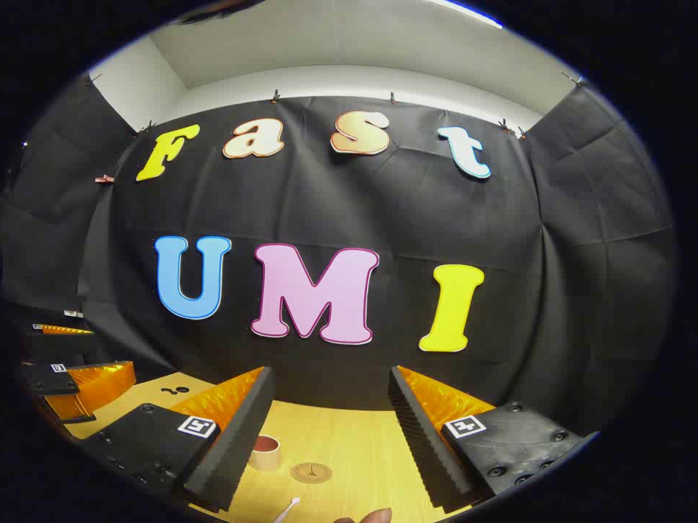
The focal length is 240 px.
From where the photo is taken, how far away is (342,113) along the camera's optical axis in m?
0.800

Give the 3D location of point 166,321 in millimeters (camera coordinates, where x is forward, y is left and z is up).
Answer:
(598, 625, -235)

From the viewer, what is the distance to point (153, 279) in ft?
1.939

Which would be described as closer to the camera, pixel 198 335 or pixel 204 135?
pixel 198 335

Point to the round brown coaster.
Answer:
(311, 472)

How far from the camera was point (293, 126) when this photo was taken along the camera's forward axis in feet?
2.491

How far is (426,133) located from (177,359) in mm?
1421

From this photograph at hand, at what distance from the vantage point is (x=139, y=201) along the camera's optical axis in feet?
1.999

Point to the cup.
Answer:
(265, 452)

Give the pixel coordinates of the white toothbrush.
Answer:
(284,513)

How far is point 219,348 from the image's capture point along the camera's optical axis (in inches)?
24.34

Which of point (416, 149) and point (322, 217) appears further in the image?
point (416, 149)

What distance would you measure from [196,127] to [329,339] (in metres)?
1.103

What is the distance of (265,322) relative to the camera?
0.614 m

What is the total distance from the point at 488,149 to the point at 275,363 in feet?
4.247

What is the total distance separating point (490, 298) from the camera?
25.86 inches

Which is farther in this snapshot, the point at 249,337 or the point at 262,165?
the point at 262,165

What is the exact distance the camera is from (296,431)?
0.483m

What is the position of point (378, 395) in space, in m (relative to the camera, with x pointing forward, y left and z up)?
(0.628, -0.107, -0.484)

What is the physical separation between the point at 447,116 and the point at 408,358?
118.1cm
